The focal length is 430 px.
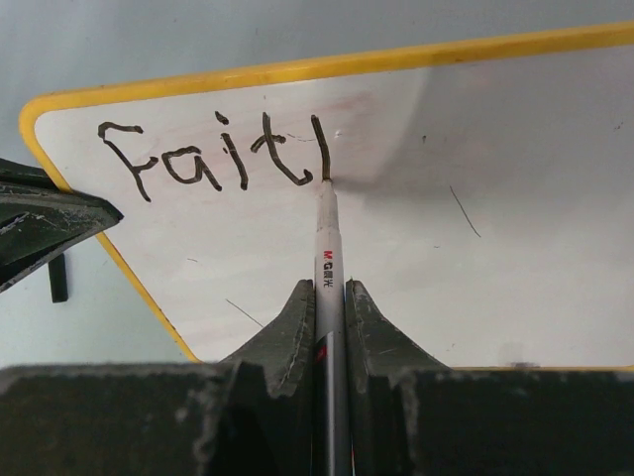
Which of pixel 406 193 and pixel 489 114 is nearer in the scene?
pixel 489 114

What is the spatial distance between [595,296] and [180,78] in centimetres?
21.2

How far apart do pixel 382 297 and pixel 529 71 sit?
0.416 feet

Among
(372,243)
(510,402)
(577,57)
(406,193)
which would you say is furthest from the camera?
(372,243)

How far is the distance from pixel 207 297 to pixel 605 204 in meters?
0.20

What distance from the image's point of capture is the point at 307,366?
7.8 cm

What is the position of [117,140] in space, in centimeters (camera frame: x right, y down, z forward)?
(-8.1, -4.0, 17.7)

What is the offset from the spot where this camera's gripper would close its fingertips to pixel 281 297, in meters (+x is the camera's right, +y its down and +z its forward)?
(-0.025, 0.015, 0.085)

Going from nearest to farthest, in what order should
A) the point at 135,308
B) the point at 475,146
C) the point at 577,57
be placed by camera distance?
1. the point at 577,57
2. the point at 475,146
3. the point at 135,308

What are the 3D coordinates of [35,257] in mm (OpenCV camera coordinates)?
(-137, 9, 212)

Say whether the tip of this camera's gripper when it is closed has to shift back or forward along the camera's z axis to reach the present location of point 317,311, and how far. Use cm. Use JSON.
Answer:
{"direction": "back", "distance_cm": 4.0}

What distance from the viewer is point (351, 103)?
153 millimetres

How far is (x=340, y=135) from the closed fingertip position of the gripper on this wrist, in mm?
59

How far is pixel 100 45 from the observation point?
1.262 ft

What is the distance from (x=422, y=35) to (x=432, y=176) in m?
0.20

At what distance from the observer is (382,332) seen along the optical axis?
0.09 meters

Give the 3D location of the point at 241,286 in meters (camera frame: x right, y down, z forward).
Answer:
(-0.041, 0.026, 0.235)

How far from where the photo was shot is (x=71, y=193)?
0.20 meters

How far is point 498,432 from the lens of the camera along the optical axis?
0.03 meters

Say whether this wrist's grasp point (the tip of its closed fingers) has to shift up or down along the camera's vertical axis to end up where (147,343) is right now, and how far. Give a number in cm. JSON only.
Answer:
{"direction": "down", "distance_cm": 6.7}

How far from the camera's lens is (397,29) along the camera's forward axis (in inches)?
12.72

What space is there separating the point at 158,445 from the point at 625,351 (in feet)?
0.92

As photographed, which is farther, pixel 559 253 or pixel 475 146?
pixel 559 253

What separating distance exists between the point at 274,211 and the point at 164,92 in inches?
2.63

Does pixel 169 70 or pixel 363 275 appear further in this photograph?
pixel 169 70

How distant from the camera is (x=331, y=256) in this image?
0.457 ft

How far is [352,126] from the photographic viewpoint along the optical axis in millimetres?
160
